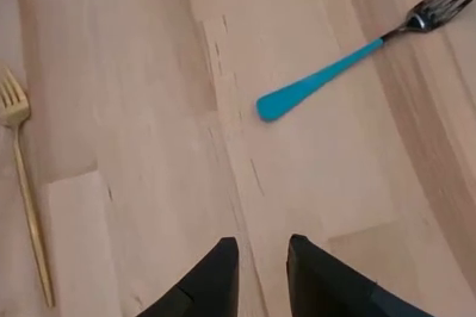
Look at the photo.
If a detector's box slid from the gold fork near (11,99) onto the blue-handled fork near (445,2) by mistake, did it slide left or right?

right

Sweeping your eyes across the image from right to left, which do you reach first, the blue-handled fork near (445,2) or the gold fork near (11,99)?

the blue-handled fork

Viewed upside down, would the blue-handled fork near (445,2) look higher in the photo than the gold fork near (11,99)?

no

